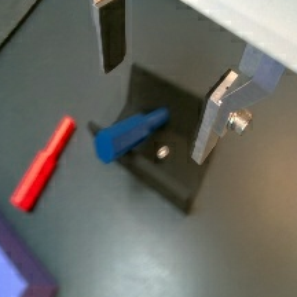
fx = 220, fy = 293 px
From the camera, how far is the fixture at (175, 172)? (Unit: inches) 9.5
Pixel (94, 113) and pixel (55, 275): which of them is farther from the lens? pixel (94, 113)
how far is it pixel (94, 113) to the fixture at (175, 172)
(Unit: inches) 5.1
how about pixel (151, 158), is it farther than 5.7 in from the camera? Yes.
